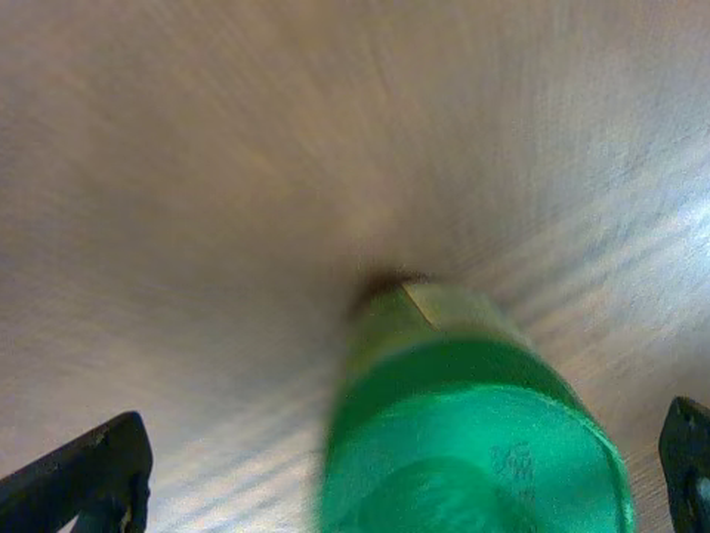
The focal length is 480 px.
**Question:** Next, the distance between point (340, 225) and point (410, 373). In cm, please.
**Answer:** It's about 8.2 cm.

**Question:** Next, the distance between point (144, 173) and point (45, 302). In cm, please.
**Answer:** It's about 5.6 cm.

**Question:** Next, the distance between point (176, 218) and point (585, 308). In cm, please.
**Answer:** It's about 14.1 cm.

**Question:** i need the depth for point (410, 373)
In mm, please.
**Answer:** Depth: 85 mm.

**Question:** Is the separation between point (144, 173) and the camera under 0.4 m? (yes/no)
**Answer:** yes

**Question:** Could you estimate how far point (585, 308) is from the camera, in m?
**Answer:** That's 0.161 m.

